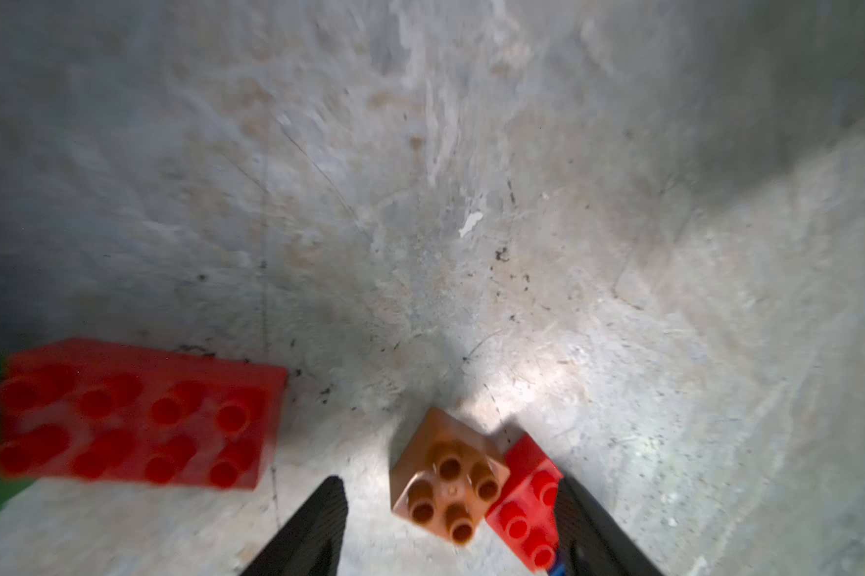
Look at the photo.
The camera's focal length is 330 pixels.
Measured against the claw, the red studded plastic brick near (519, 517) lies right.
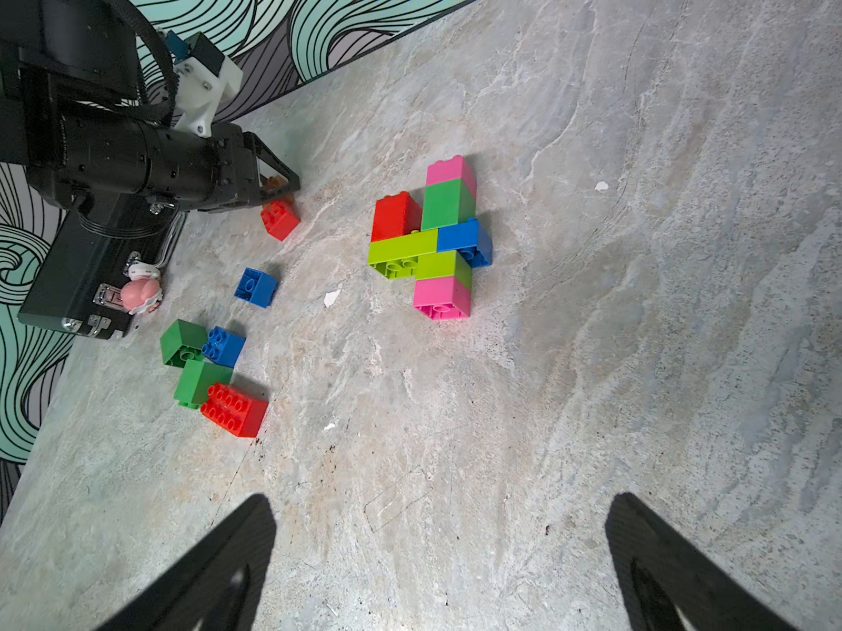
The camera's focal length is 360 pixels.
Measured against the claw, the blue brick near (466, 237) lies right.
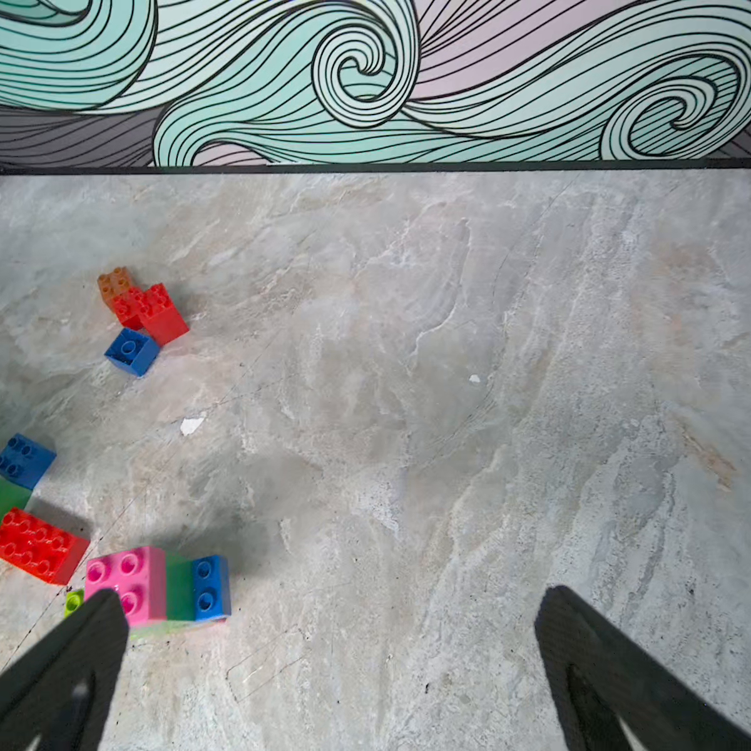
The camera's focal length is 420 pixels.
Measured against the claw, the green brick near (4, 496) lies left.
